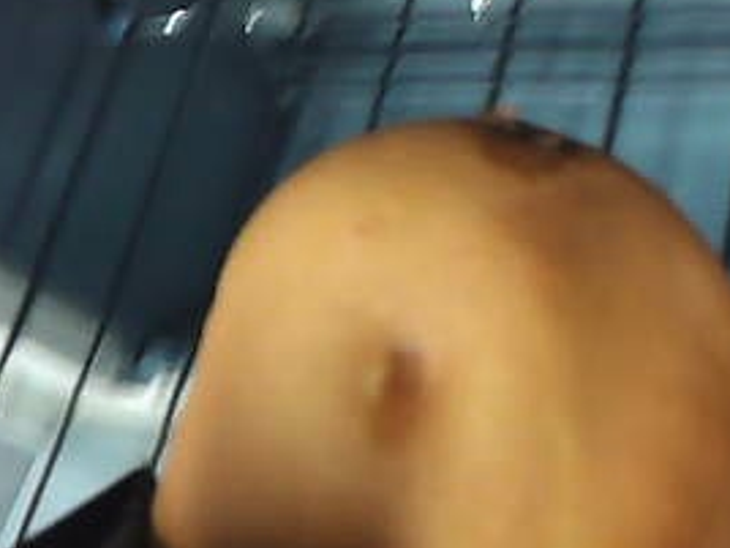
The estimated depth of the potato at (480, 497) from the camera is ninety millimetres.
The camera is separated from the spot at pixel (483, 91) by two hundred seventy-one millimetres.
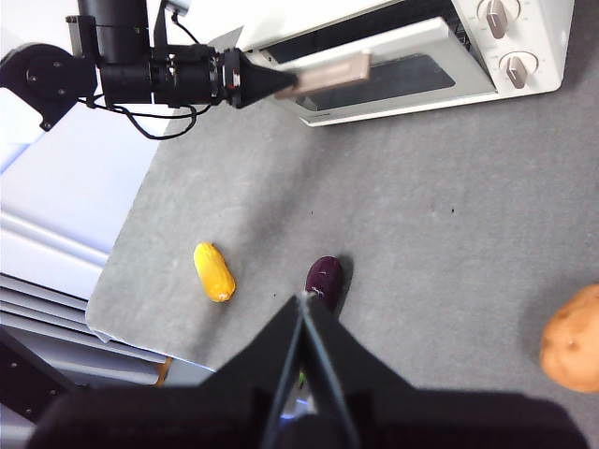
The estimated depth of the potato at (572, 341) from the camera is three hundred thirty-four millimetres.
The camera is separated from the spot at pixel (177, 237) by eight hundred thirty-four millimetres.
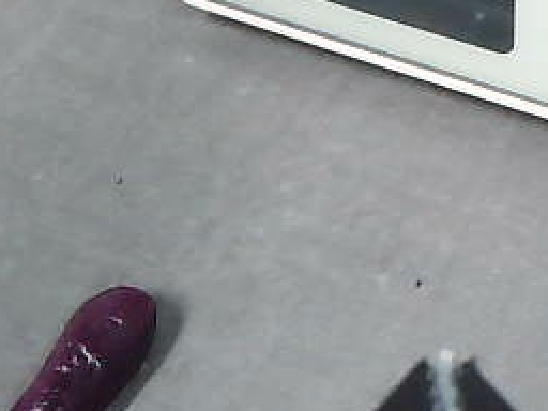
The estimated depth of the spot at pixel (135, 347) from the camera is five hundred sixty-seven millimetres.
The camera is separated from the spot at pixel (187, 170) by six hundred sixty-seven millimetres.
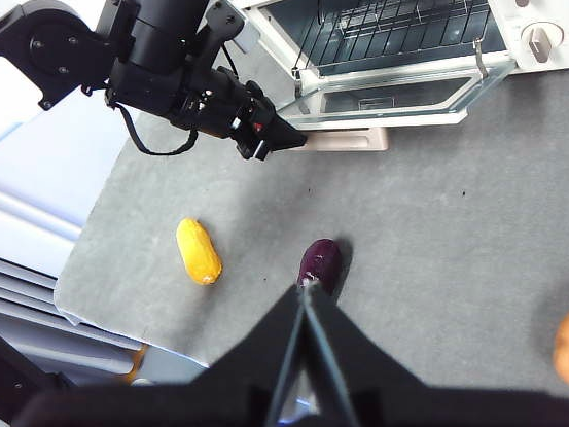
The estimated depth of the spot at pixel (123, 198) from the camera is nine hundred thirty-six millimetres.
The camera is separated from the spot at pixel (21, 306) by one thousand five hundred thirty-two millimetres.
